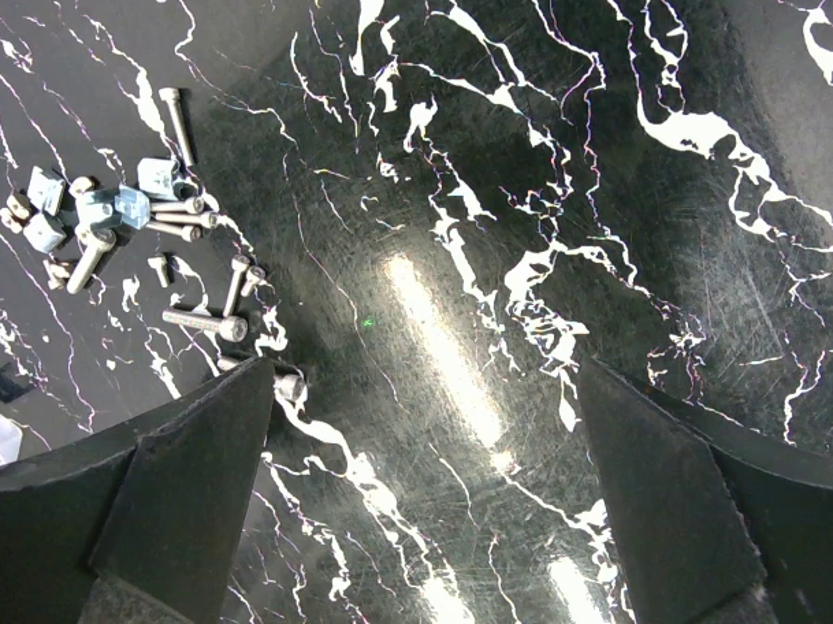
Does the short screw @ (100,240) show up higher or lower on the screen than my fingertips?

Higher

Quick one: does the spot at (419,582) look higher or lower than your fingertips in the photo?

Lower

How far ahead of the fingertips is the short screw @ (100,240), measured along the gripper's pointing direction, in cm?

12.0 cm

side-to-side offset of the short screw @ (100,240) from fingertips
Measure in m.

Left: 0.168 m

